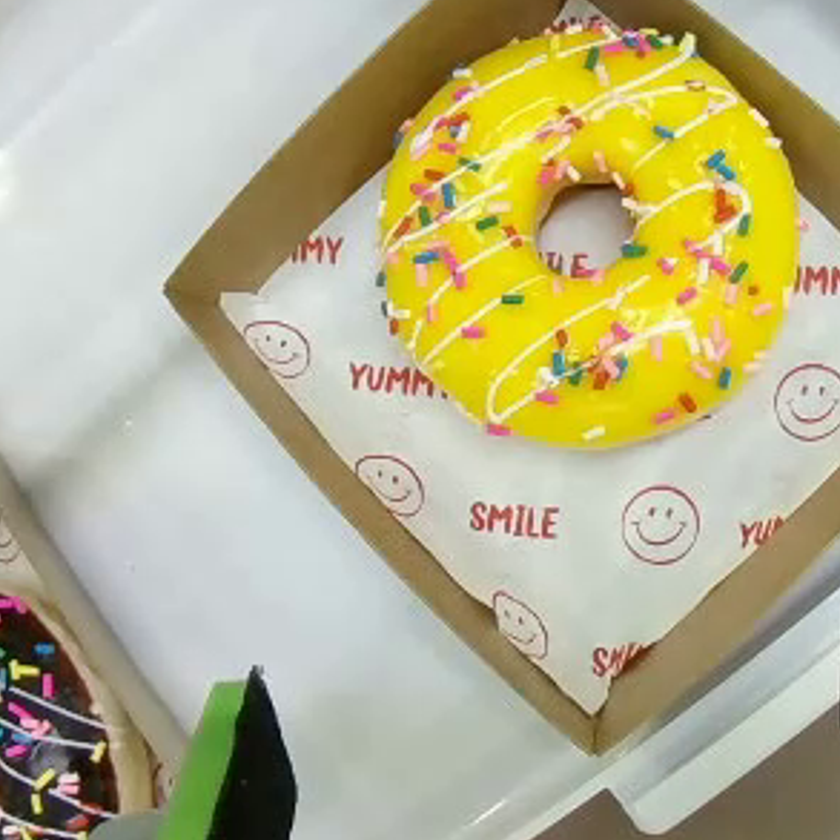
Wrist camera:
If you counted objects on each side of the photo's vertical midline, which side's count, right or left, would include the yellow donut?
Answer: right
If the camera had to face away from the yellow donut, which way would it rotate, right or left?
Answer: left
